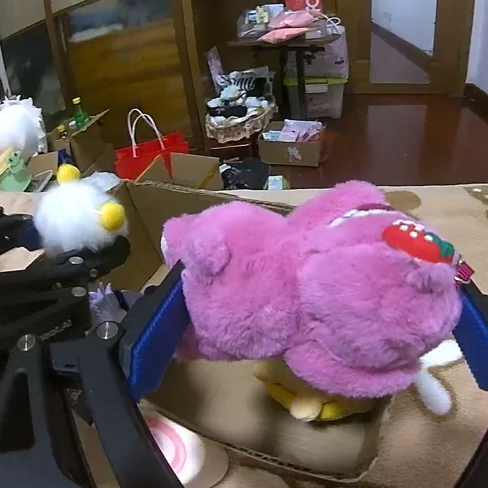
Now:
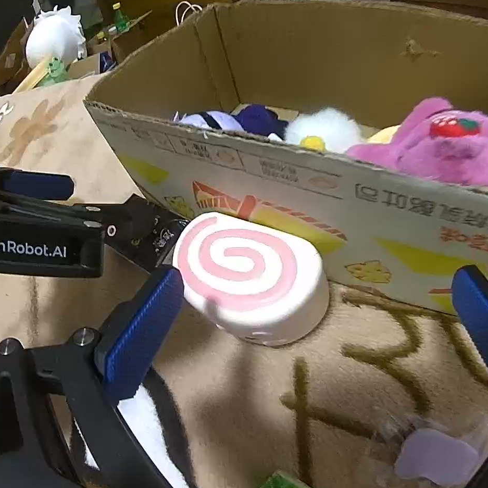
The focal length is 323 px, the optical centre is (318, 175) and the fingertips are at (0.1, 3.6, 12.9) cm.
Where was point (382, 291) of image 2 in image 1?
[271, 462]
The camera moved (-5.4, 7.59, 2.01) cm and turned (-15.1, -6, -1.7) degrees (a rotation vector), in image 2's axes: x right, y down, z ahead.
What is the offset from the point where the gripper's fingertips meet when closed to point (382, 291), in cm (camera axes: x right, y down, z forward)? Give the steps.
Match in image 1: (271, 462)
Lens distortion: too large to triangulate
Depth by eye ≈ 16.9 cm
Right of the camera ≈ 3.6 cm
Down from the camera ≈ 6.4 cm
From the fingertips = (right, down, depth) − fingertips = (3.6, 6.4, 16.9) − (0.1, 3.6, 12.9) = (3.5, 2.8, 4.0) cm
Would the fingertips close on that exact spot? no
